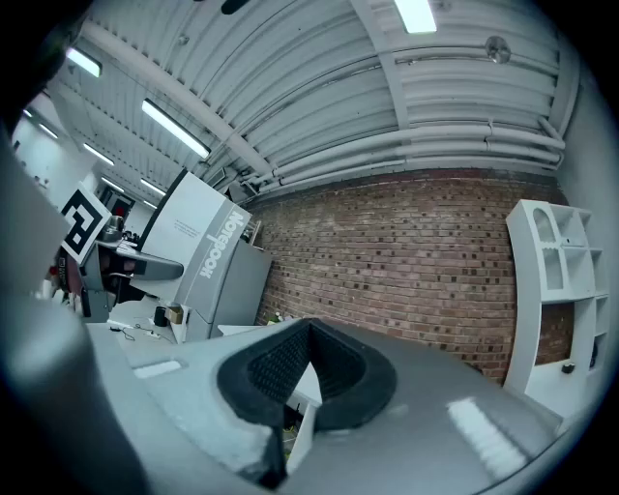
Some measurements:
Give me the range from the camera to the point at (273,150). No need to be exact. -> The point at (273,150) lies at roughly 183 cm from the camera.
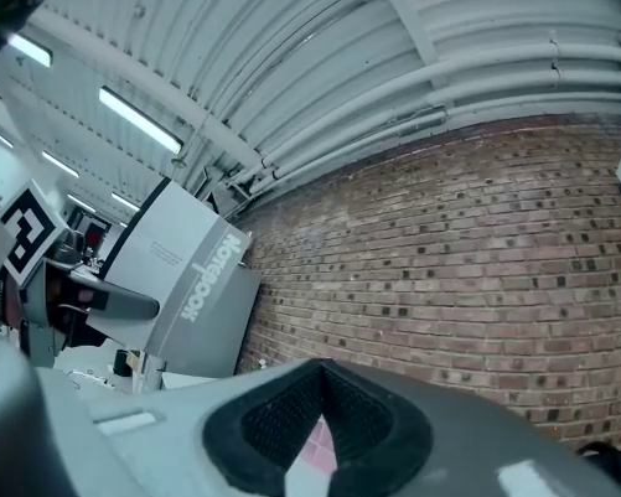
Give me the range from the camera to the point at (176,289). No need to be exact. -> The point at (176,289) lies at roughly 19 cm from the camera.
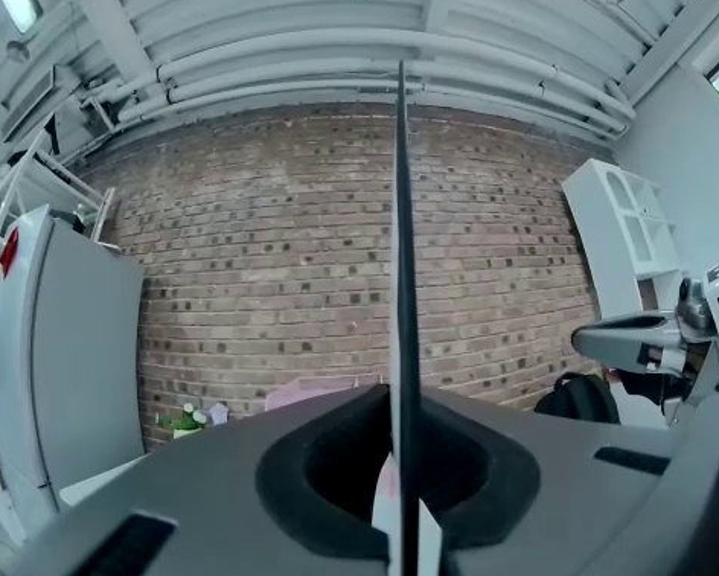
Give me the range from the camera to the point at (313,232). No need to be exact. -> The point at (313,232) lies at roughly 99 cm from the camera.
